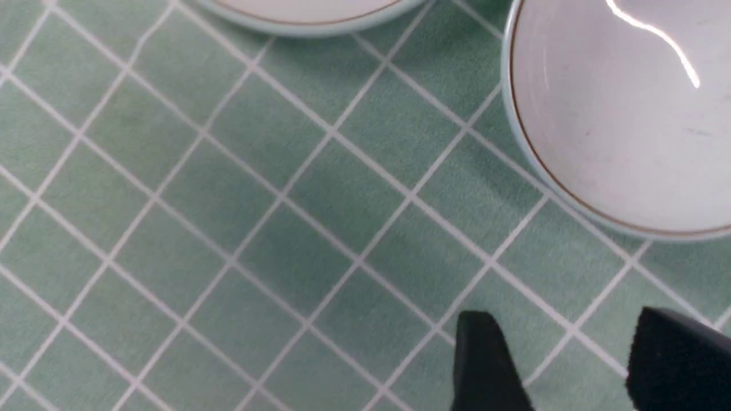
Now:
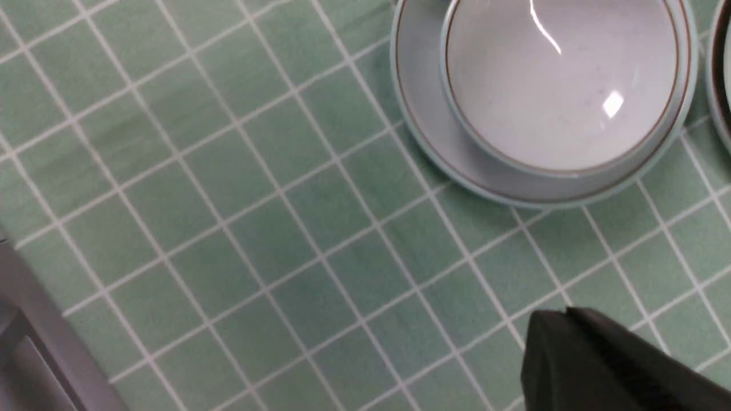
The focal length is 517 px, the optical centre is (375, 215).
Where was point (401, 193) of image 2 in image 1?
[217, 79]
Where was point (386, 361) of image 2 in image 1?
[280, 292]
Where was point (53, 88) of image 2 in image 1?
out of view
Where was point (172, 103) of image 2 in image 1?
out of view
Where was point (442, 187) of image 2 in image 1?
[264, 50]
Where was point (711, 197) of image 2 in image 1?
out of view
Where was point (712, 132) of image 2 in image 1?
out of view
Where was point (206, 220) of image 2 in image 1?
[17, 195]
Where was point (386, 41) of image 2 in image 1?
out of view
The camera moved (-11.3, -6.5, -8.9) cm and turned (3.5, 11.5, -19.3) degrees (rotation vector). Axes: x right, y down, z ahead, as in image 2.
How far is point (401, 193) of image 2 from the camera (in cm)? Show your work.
Same point in image 1: (217, 79)
Lens distortion: small
With the camera's turn undone = (217, 79) rotated by (-3.5, -11.5, 19.3) degrees = (155, 38)
Parallax in x = 155 - 401 = -246 px
Pixels from centre = 155 - 375 = -220 px
Depth = (focal length * move right - pixels from centre * move ahead) / parallax = (517 * (-11.3) - (-220) * (-8.9)) / (-246) = (-5842.1 - 1958) / (-246) = -7800.1 / (-246) = 31.7 cm
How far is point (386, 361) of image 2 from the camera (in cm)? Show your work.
Same point in image 1: (280, 292)
Lens distortion: small
With the camera's turn undone = (280, 292) rotated by (-3.5, -11.5, 19.3) degrees = (140, 273)
Parallax in x = 140 - 386 = -246 px
Pixels from centre = 140 - 375 = -235 px
Depth = (focal length * move right - pixels from centre * move ahead) / parallax = (517 * (-11.3) - (-235) * (-8.9)) / (-246) = (-5842.1 - 2091.5) / (-246) = -7933.6 / (-246) = 32.3 cm
